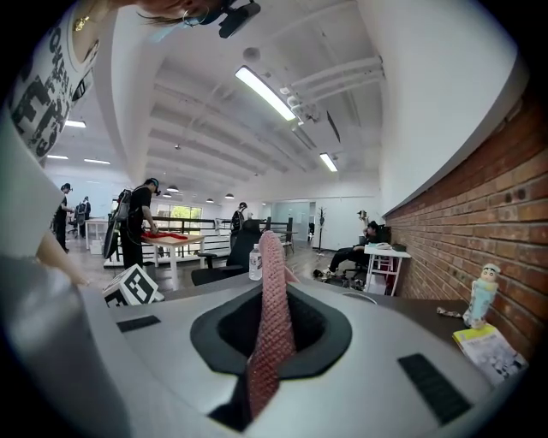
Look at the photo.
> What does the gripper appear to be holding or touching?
A pink textured cloth
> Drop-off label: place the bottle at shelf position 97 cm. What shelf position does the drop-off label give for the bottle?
The label gives a shelf position of 97 cm.
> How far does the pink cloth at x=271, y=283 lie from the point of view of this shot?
0.08 m
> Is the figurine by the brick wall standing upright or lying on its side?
Upright
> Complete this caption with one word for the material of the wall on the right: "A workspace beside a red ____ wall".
Brick
